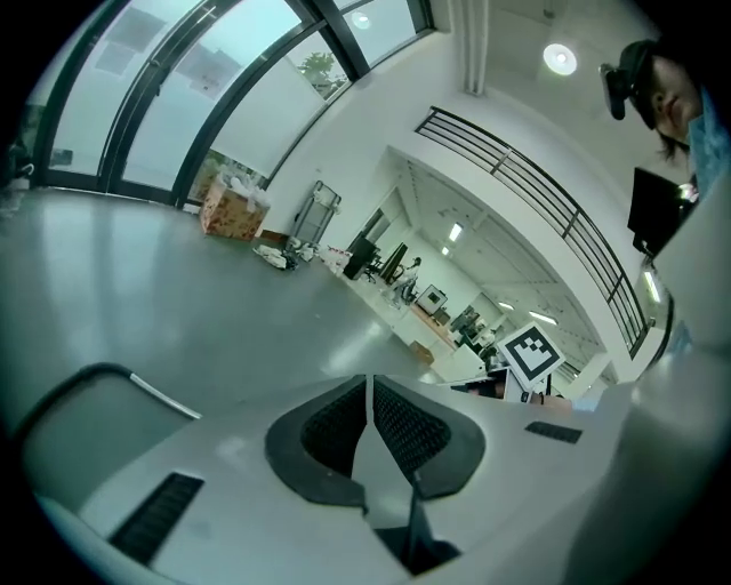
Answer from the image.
* **dist the surface at (316, 211) to the surface at (427, 167):** 1.87m
* **the surface at (380, 131) to the surface at (241, 375) depth separation:** 1.39m
* **the surface at (427, 167)/the surface at (411, 249) closer to camera:** the surface at (427, 167)
* **the surface at (316, 211) z distance from camera:** 2.39m
* **real distance the surface at (411, 249) to the surface at (352, 197):** 4.62m
* **3D distance between the surface at (241, 375) and the surface at (380, 131):** 3.31m
